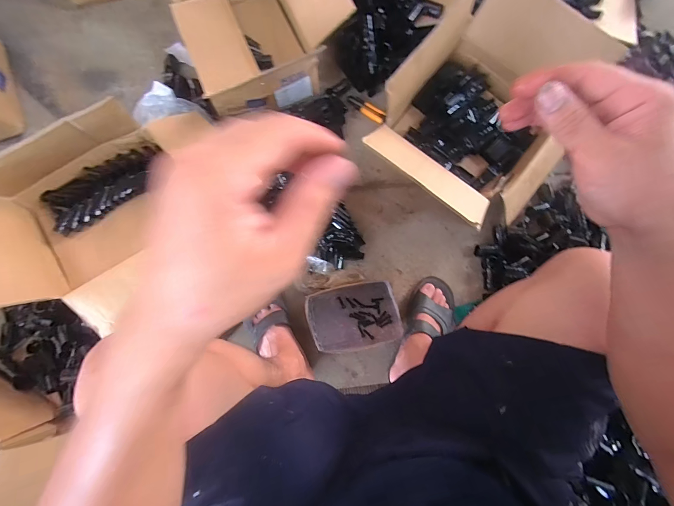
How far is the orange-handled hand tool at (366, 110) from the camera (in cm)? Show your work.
Opposite edges: (347, 96), (385, 121)
Real size parallel to the image plane ≈ 12.9 cm
Apparent size = √((385 − 347)² + (121 − 96)²) = 45 px
Focal length ≈ 310 px
Depth = focal length × real size ÷ apparent size = 310 × 12.9 ÷ 45 = 88.9 cm
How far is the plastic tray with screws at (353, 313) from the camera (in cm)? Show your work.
Opposite edges: (308, 327), (398, 307)
Real size parallel to the image plane ≈ 21.5 cm
Apparent size = √((398 − 308)² + (327 − 307)²) = 92 px
Depth = focal length × real size ÷ apparent size = 310 × 21.5 ÷ 92 = 72.4 cm
